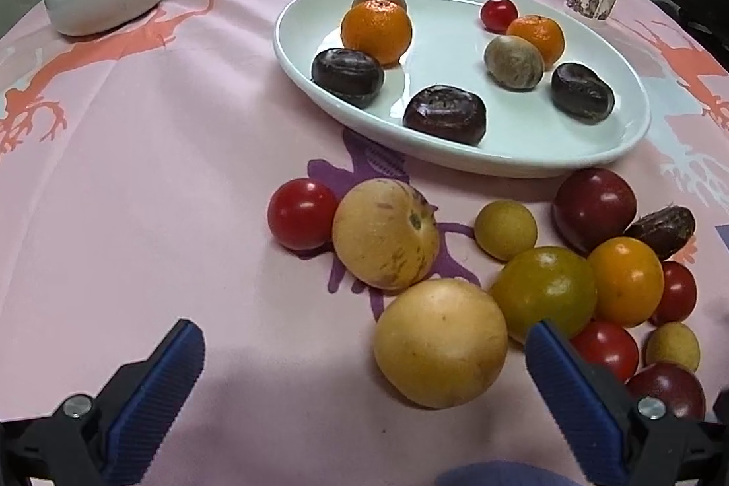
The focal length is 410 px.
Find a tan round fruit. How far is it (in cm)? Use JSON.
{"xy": [513, 62], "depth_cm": 23.4}
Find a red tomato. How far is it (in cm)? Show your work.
Pixel: (302, 212)
Edge pixels: (293, 252), (309, 177)
Size in pixels = sqrt((309 - 293)^2 + (252 - 177)^2) = 77 px
Real size: about 3.1 cm
Depth = focal length * real size / size in pixels = 410 * 3.1 / 77 = 16.5 cm
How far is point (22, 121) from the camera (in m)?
0.213
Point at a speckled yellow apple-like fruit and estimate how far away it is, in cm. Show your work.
Pixel: (386, 234)
Edge pixels: (335, 215), (438, 253)
Size in pixels = sqrt((438 - 335)^2 + (253 - 215)^2) = 110 px
Real size: about 4.0 cm
Depth = focal length * real size / size in pixels = 410 * 4.0 / 110 = 14.9 cm
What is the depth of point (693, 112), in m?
0.266
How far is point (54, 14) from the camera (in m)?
0.271
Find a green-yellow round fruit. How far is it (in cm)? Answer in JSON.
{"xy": [545, 293], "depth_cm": 12.8}
